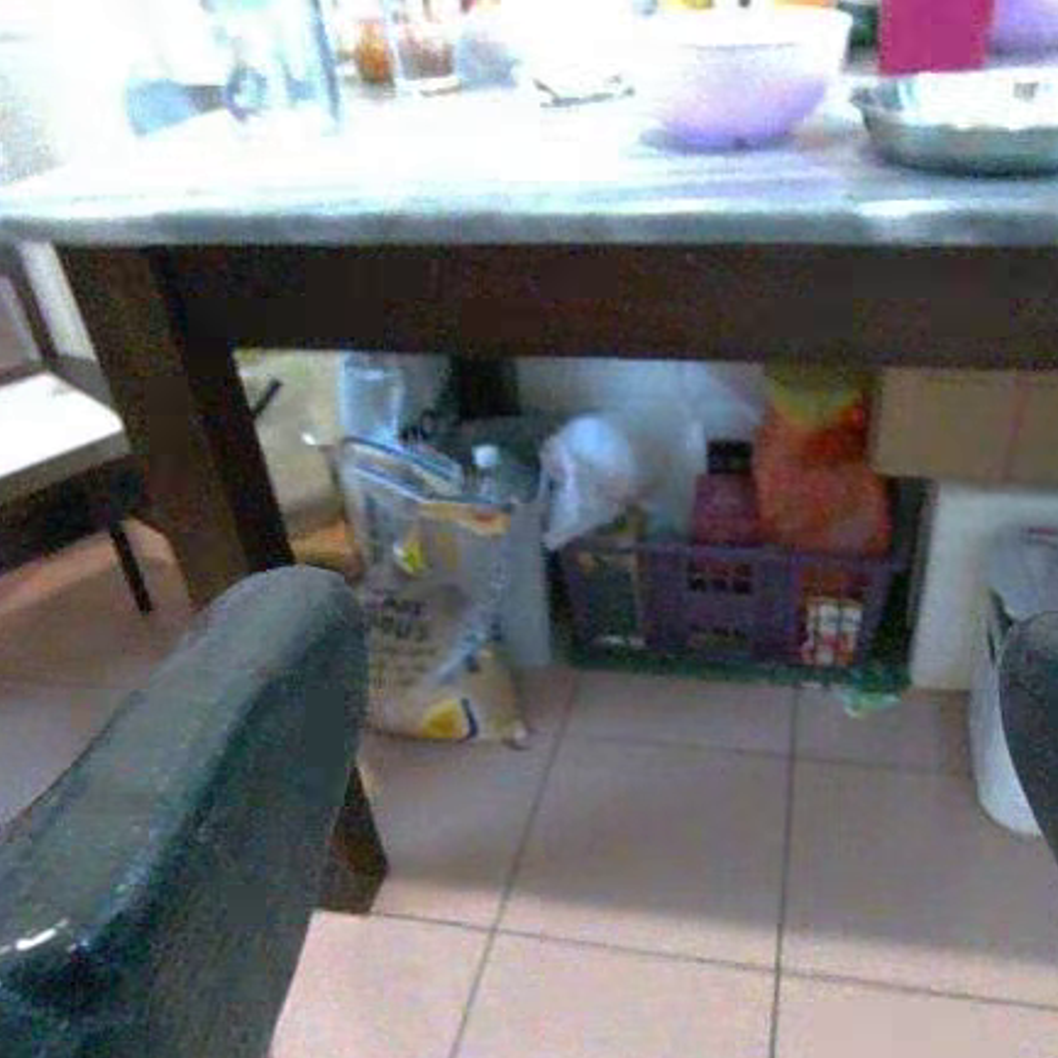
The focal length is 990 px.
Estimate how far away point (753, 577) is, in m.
1.170
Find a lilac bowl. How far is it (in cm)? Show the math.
Pixel: (724, 76)
Endpoints: (636, 81), (839, 75)
Apparent span = sqrt((839 - 636)^2 + (81 - 75)^2) = 203 px
True span: about 11.9 cm
Depth = focal length * true span / apparent span = 990 * 11.9 / 203 = 58.0 cm
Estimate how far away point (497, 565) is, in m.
1.052
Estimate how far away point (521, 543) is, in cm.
114.4
